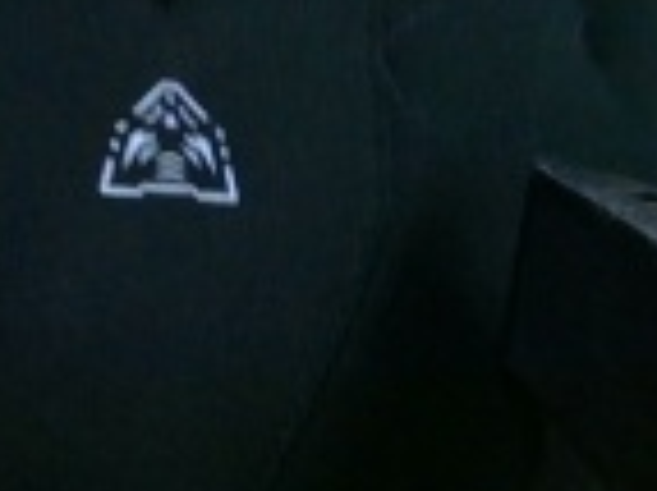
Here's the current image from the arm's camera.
[INFO] range the spot at pixel column 346, row 80 to the black glove at pixel column 195, row 300: 32 millimetres
[INFO] the black glove at pixel column 195, row 300 depth (from camera): 97 millimetres
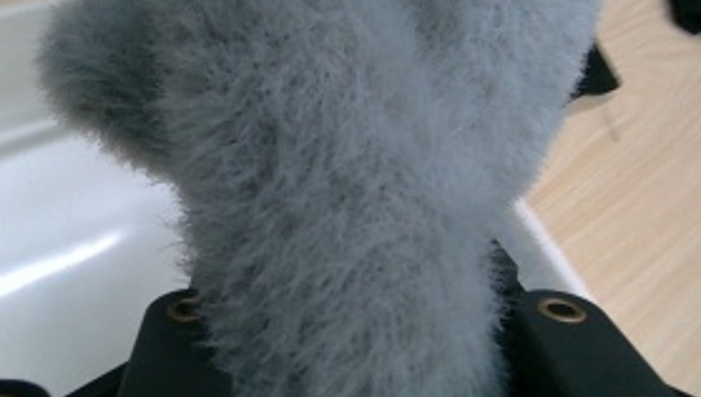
[INFO] range the spot at pixel column 290, row 192 to the grey mitten at pixel column 363, row 177: 9 millimetres
[INFO] the spot at pixel column 410, row 383 depth (from camera): 65 millimetres
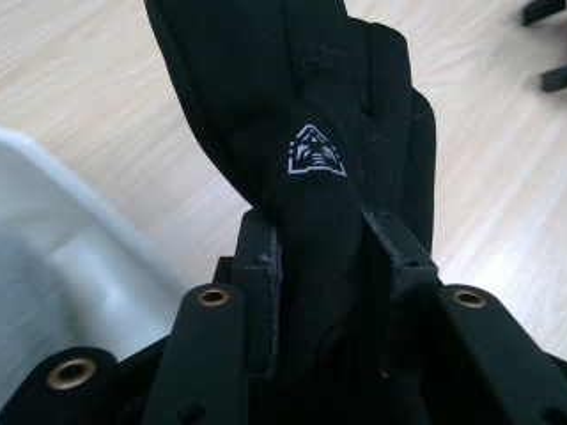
[INFO] range the small white emblem at pixel column 316, row 153 to the spot at pixel column 378, row 227: 24 millimetres
[INFO] the spot at pixel column 328, row 394 depth (from camera): 85 millimetres
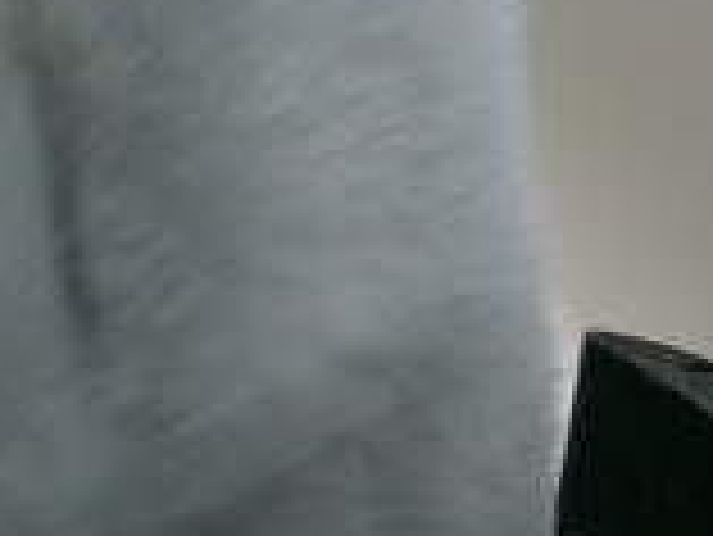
[INFO] range the spot at pixel column 374, row 265 to the grey fleece mitten at pixel column 252, row 379: 27 millimetres
[INFO] the grey fleece mitten at pixel column 252, row 379 depth (from camera): 132 millimetres
